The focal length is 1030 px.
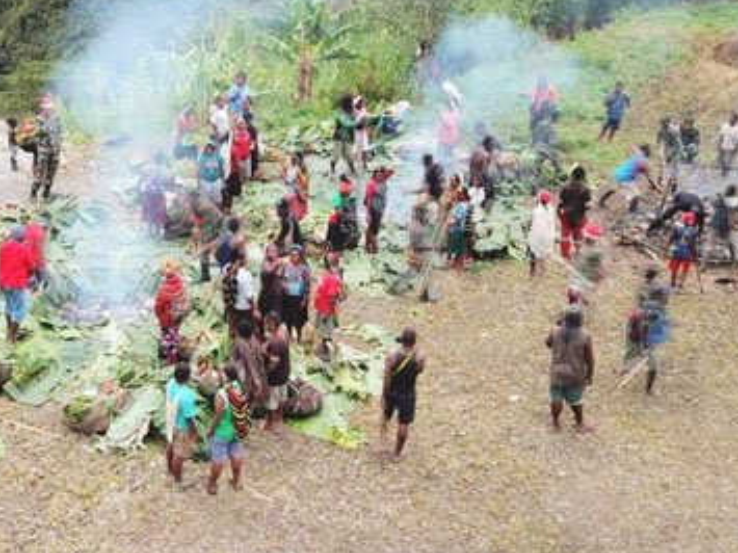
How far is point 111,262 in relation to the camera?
10626mm

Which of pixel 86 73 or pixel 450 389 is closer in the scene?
pixel 450 389

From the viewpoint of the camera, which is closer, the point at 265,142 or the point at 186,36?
the point at 265,142

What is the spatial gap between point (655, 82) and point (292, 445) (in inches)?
504

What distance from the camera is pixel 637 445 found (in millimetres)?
8910

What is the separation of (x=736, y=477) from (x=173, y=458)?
4.48 m

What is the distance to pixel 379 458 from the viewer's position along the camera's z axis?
826cm

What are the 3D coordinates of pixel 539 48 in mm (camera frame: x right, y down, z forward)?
(3233, -4369, 20126)

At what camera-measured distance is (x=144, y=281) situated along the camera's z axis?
33.5 feet

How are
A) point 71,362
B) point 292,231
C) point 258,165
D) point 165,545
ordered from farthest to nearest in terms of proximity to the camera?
point 258,165, point 292,231, point 71,362, point 165,545

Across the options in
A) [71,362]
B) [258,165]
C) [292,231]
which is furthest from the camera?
[258,165]

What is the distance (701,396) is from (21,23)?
126 feet

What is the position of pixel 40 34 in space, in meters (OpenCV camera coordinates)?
(-13.19, -9.75, 40.04)

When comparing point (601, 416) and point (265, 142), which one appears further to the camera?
point (265, 142)

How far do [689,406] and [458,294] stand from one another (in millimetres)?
2750

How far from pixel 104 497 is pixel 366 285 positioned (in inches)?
178

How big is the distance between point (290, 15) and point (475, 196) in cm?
704

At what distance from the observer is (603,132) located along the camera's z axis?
54.1ft

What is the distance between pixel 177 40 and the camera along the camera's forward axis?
73.4 feet

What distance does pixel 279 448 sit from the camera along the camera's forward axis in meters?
8.24

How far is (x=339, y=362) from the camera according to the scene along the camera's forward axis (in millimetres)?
9372

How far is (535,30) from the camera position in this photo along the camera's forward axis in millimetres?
21433

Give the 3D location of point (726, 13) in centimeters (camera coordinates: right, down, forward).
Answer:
(716, -533, 2164)
